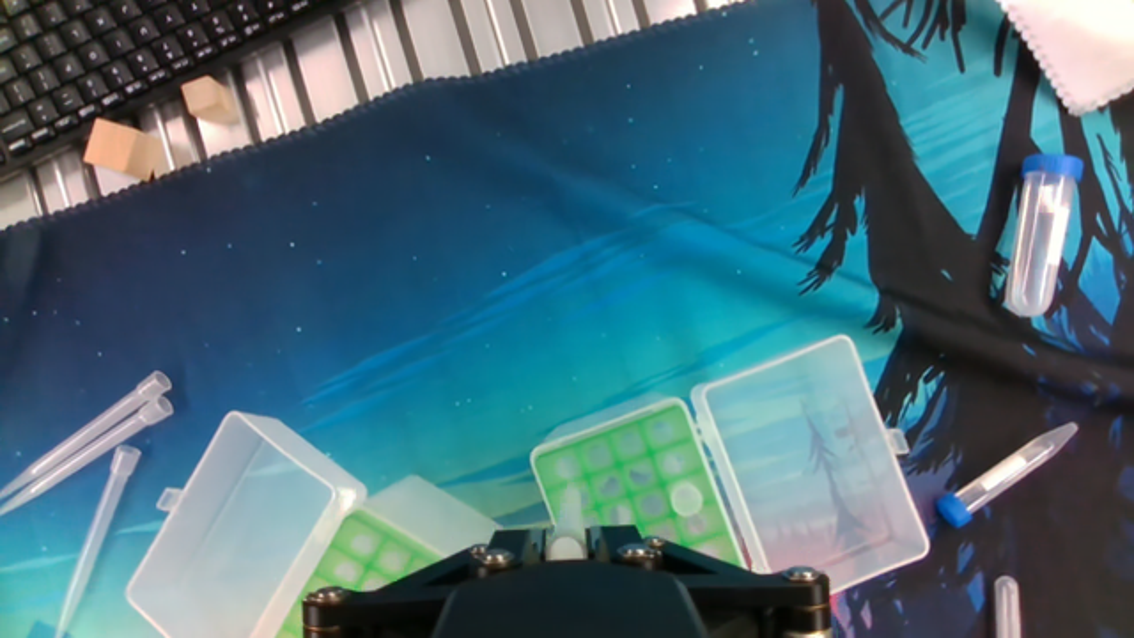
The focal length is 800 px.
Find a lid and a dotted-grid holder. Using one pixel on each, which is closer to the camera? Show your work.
Lid: at (792, 431), depth ≈ 54.4 cm
Dotted-grid holder: at (631, 463), depth ≈ 41.7 cm
Depths: 41.7 < 54.4
Closer to the camera: dotted-grid holder
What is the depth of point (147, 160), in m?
0.554
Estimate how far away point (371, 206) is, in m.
0.556
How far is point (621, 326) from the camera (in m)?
0.550
